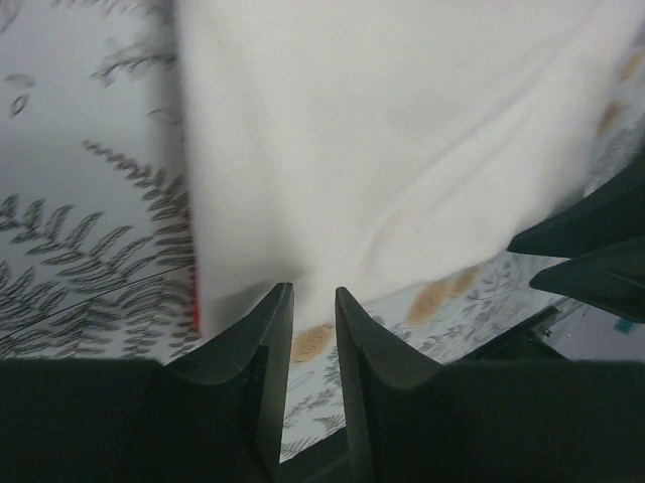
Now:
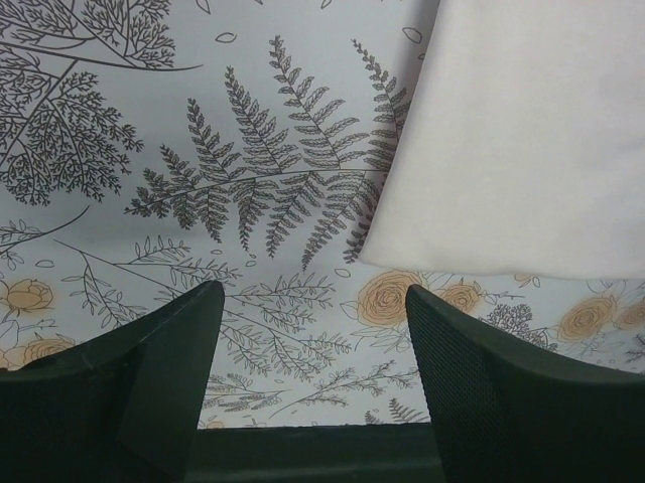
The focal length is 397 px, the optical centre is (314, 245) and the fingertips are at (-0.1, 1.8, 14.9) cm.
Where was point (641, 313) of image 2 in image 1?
[465, 279]
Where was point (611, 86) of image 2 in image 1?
[399, 115]
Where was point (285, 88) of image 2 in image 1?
[5, 223]
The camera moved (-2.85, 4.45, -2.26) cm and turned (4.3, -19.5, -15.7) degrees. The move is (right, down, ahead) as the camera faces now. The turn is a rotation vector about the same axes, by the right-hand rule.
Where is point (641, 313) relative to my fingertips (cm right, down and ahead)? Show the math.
Same point in image 1: (465, 279)
Lens distortion: small
With the camera's turn undone = (465, 279) rotated by (-4.3, 19.5, 15.7) degrees = (628, 391)
Shift in y = 391 - 313 = 78 px
Pixels from centre = 391 - 245 = 146 px
Depth = (focal length × move down - pixels from centre × move ahead) / shift = (397 × 4.45 - 146 × (-2.26)) / 78 = (1766.65 - (-329.96)) / 78 = 2096.61 / 78 = 26.9 cm
Right of the camera ≈ 22.5 cm
Down from the camera ≈ 4.7 cm
From the fingertips = (right, down, depth) - fingertips = (22.5, 4.7, 26.9) - (-0.1, 1.8, 14.9) = (22.6, 2.9, 12.0) cm
Between the fingers? no
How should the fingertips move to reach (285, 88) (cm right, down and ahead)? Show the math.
Same point in image 1: (5, 223)
Lens distortion: small
With the camera's turn undone = (5, 223) rotated by (-4.3, 19.5, 15.7) degrees = (192, 202)
Shift in y = 202 - 88 = 114 px
Pixels from centre = 202 - 245 = -43 px
Depth = (focal length × move down - pixels from centre × move ahead) / shift = (397 × 4.45 - (-43) × (-2.26)) / 114 = (1766.65 - 97.18) / 114 = 1669.47 / 114 = 14.6 cm
Right of the camera = (x - centre x) × depth / focal length = (285 - 314) × 14.6 / 397 = -1.1 cm
Down from the camera = (y - centre y) × depth / focal length = (88 - 245) × 14.6 / 397 = -5.8 cm
From the fingertips = (right, down, depth) - fingertips = (-1.1, -5.8, 14.6) - (-0.1, 1.8, 14.9) = (-1.0, -7.6, -0.3) cm
Between the fingers? no
